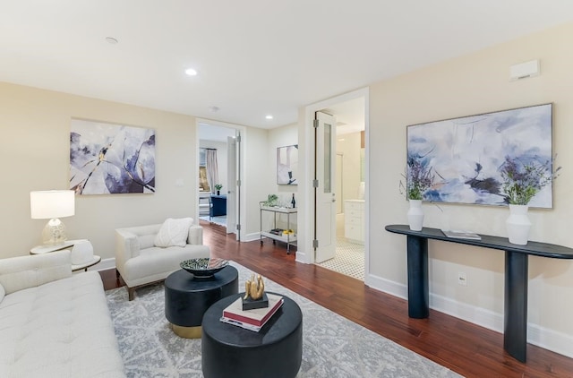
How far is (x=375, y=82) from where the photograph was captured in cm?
302

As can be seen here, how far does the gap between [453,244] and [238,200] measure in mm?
4091

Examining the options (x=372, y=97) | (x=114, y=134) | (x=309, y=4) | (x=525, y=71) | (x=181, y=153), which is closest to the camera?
(x=309, y=4)

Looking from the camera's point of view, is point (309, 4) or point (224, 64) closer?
point (309, 4)

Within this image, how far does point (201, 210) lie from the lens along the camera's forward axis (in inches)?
377

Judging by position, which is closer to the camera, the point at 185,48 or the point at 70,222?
the point at 185,48

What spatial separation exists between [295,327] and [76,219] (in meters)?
3.60

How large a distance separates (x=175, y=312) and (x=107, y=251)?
7.88 ft

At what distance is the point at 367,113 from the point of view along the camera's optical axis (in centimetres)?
311

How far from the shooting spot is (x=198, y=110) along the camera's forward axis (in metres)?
4.18

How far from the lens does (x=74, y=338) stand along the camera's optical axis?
54.0 inches

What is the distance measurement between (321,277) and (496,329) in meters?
1.84

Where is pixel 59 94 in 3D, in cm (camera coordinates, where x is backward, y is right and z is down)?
(-329, -306, -128)

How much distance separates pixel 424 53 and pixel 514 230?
1745 millimetres

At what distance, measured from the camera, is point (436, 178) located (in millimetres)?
2504

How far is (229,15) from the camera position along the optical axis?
6.01 ft

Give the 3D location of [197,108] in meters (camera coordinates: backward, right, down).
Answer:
(-4.07, -1.49, -1.34)

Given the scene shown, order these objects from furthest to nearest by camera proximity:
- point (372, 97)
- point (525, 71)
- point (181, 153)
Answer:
point (181, 153)
point (372, 97)
point (525, 71)

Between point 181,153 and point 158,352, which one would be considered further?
point 181,153

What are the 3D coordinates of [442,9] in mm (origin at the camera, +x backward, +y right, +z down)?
(-1759, 1129, -1297)

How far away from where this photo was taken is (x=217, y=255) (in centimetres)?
432

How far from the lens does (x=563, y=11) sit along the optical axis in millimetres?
1770

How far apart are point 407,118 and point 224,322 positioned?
269cm
